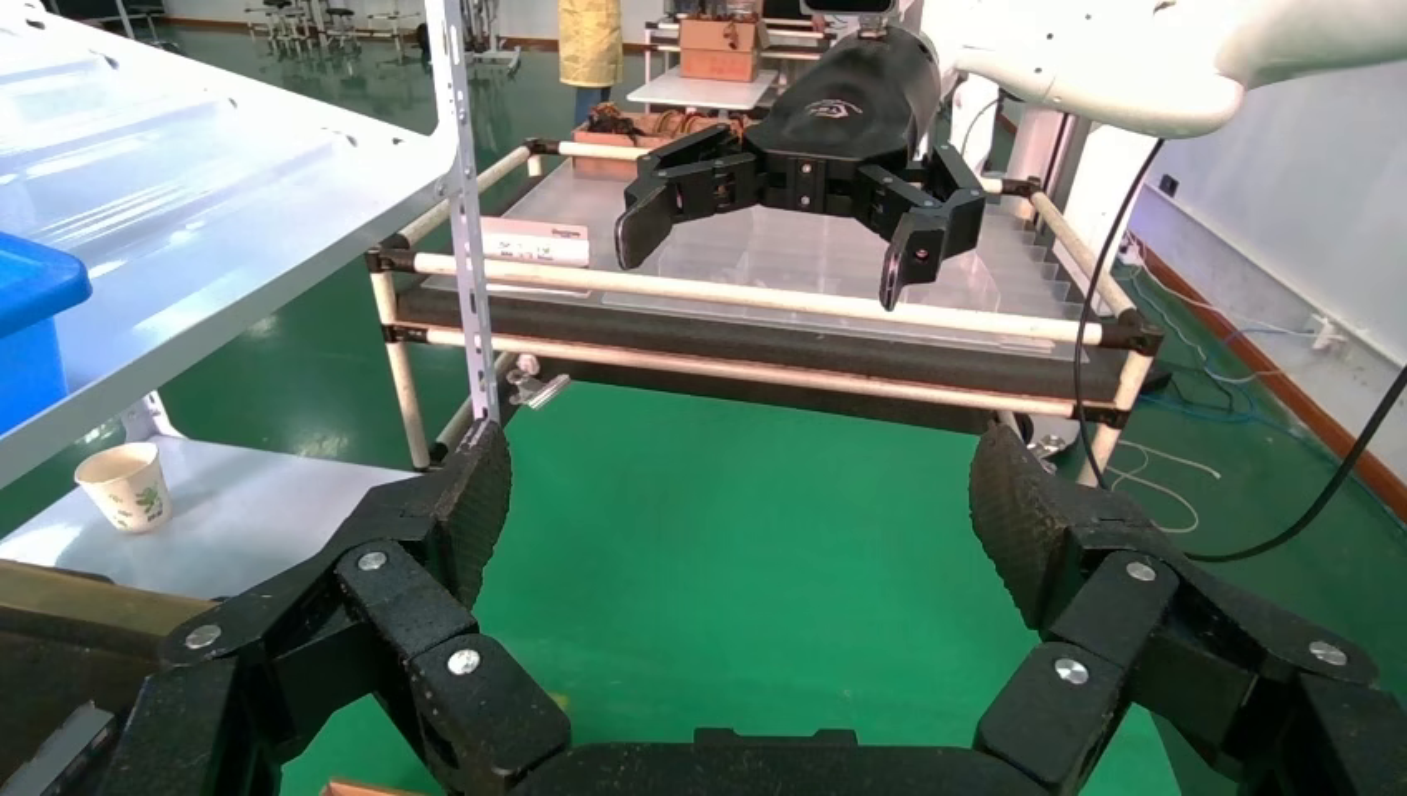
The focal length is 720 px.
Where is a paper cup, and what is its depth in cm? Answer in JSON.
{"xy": [125, 486], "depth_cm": 76.3}
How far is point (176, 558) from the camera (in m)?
0.772
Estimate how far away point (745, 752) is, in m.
0.075
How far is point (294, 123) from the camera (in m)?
0.637
